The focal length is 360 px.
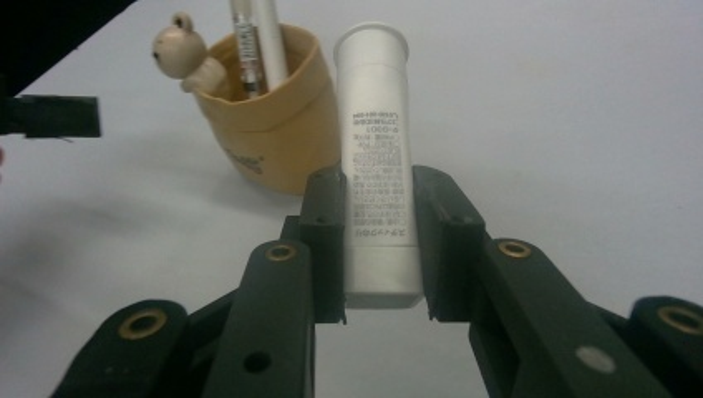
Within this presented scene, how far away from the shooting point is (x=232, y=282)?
202mm

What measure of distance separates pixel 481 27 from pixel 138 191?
0.979ft

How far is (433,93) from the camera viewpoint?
0.844 feet

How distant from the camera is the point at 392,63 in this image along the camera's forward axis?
105mm

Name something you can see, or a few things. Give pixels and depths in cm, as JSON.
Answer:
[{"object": "white tube", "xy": [377, 156], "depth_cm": 9.0}]

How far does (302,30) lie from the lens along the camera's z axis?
0.641 ft

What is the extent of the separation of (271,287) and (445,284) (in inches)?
1.34

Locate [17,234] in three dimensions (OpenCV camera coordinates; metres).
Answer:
(-0.254, 0.027, 0.273)

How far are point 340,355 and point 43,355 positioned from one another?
0.569 feet

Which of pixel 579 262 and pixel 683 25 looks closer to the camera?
pixel 579 262

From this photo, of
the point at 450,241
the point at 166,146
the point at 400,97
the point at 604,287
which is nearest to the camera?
the point at 450,241

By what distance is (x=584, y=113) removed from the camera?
214 mm

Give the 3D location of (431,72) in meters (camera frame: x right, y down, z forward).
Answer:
(0.061, -0.096, 0.272)

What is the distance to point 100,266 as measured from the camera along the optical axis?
0.234 meters

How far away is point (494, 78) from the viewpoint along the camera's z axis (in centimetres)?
25.1

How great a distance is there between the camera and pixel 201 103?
7.43 inches

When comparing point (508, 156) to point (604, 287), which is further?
point (508, 156)

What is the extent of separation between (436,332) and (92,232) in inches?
9.61
